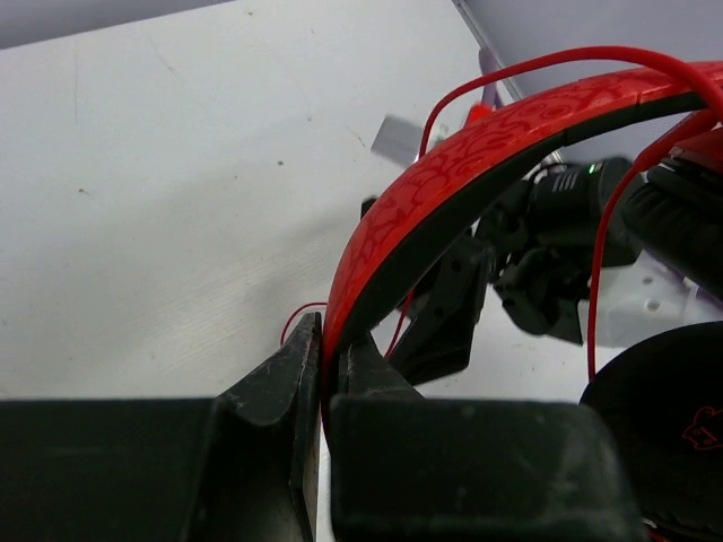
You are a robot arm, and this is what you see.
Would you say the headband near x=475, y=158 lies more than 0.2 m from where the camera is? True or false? False.
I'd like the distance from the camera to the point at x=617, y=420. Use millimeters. 157 mm.
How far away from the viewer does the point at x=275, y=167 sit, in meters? 0.514 m.
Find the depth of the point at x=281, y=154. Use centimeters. 52.1 cm.
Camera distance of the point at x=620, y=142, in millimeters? 642 mm.
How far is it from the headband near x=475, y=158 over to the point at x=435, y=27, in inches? 26.0 in.
